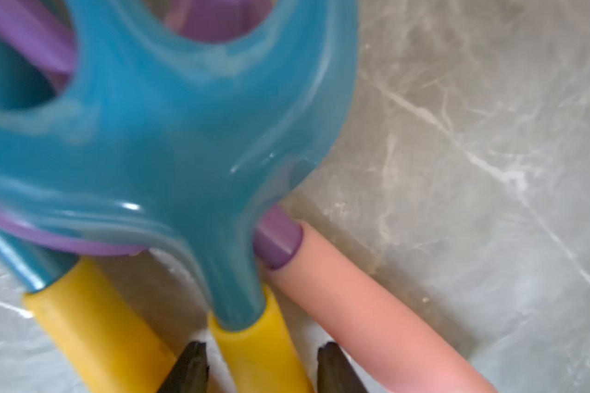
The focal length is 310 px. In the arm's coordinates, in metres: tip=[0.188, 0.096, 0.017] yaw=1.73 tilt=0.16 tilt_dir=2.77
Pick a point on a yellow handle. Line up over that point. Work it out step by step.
Yellow handle: at (273, 384)
Spot straight below the gripper: (256, 359)
Error right in the picture ~ 0.003 m
Error up in the picture ~ 0.009 m (as if seen from straight overhead; perspective puts the point's pixel below the landing spot)
Picture right, in the arm's axes = (cos(yaw), sin(yaw)) = (cos(1.73), sin(1.73)) = (-0.159, 0.987)
Picture up, in the arm's axes = (-sin(yaw), cos(yaw)) = (-0.987, -0.159)
Move = error right * picture right + error up * picture up = 0.003 * (-0.159, 0.987) + 0.009 * (-0.987, -0.159) = (-0.009, 0.002) m
Goal = tip + move = (0.188, 0.096) + (-0.009, 0.002) = (0.179, 0.098) m
Length of the move = sqrt((-0.009)**2 + 0.002**2) = 0.009 m
Lined up already (within 0.02 m)? 0.009 < 0.02, so yes
